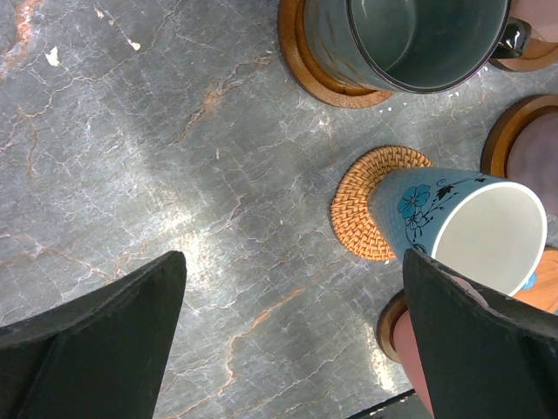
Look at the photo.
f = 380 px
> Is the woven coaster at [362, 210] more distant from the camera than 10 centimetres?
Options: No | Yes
Yes
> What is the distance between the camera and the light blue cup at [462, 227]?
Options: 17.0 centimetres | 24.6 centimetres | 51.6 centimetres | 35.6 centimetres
24.6 centimetres
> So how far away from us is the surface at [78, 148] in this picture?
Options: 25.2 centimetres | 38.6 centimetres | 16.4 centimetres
25.2 centimetres
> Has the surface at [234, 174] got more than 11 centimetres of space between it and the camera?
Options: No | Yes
Yes
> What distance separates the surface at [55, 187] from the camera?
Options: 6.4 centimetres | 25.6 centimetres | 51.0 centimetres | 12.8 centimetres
25.6 centimetres
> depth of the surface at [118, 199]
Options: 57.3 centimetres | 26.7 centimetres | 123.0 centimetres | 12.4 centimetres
26.7 centimetres
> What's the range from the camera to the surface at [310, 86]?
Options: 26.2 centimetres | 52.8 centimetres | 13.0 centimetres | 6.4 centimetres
26.2 centimetres
